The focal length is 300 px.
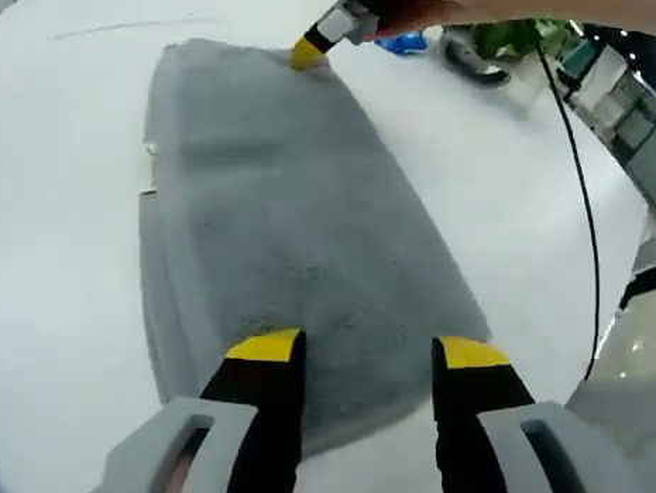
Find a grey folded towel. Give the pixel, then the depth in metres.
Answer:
[281, 238], 0.166 metres

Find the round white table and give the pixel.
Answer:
[28, 238]

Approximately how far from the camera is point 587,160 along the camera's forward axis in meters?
0.575

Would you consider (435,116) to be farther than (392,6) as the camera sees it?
Yes

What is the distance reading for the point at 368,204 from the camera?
0.656 ft

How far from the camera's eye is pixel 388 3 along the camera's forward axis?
15.7cm

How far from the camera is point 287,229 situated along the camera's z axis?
0.170 metres

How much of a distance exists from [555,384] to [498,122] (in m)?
0.420

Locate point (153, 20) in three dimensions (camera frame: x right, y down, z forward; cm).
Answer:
(-26.7, -30.3, 28.0)

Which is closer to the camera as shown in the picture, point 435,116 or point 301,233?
point 301,233

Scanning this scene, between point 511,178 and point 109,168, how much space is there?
404mm

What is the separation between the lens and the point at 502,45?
0.382 metres

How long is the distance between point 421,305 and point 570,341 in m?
0.173

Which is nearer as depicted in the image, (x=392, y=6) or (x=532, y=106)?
(x=392, y=6)

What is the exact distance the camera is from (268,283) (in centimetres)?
15.0

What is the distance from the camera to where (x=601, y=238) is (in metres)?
0.337

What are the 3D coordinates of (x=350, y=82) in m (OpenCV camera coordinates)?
(0.022, -0.187, 0.307)

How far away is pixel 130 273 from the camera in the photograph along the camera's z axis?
0.133 m

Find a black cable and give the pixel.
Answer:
(577, 164)

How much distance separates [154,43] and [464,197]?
0.388 metres
